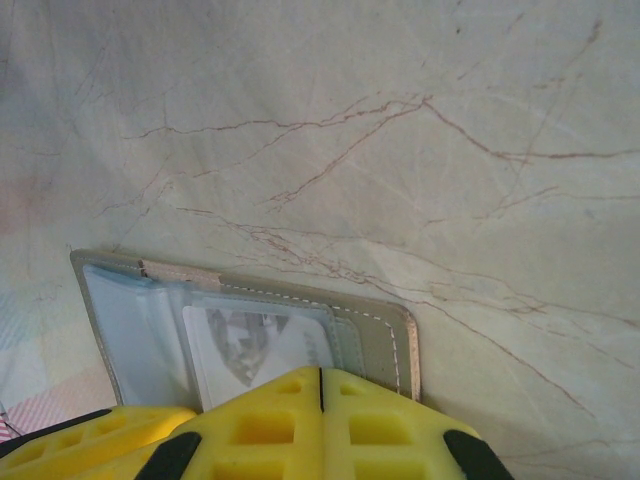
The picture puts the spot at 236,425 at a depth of 68 mm.
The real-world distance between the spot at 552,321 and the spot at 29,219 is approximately 255 mm.
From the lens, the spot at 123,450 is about 120 mm away.
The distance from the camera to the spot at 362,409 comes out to 71 mm.
